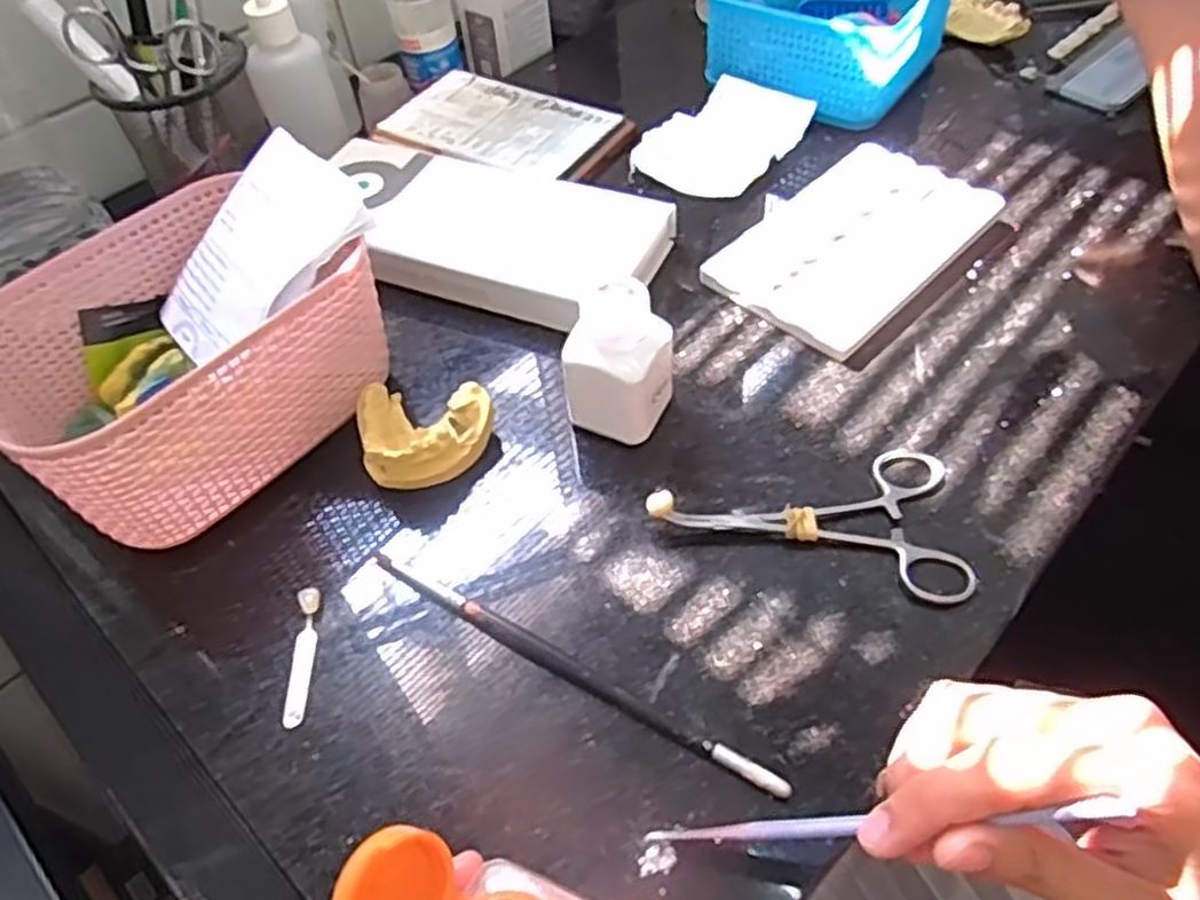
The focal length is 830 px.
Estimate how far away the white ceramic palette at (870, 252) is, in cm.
45.2
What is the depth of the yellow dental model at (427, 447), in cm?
38.4
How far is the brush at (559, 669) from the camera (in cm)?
32.3
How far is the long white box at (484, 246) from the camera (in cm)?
46.8
